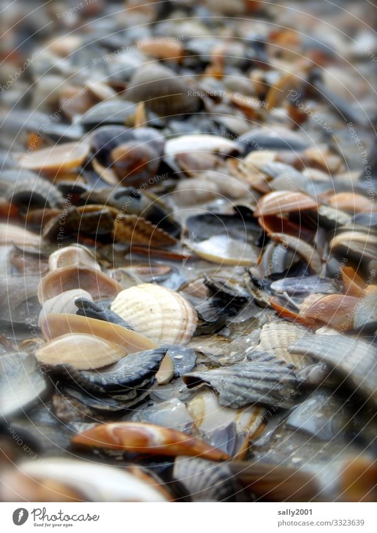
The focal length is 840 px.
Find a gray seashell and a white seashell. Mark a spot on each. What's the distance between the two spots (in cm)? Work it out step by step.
Gray seashell: at (251, 383), depth ≈ 25.1 cm
White seashell: at (80, 351), depth ≈ 25.5 cm
Gap in the image plane ≈ 5.3 cm
Depth gap = 25.5 - 25.1 = 0.4 cm
Distance = √(gap in the image plane² + depth gap²) = √(5.3² + 0.4²) = 5.3 cm
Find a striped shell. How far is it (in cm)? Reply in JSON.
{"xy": [156, 313], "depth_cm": 28.5}
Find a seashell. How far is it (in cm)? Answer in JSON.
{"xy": [146, 441], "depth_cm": 23.1}
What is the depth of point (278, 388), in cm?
24.9
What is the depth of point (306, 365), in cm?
25.6
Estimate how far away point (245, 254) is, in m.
0.341
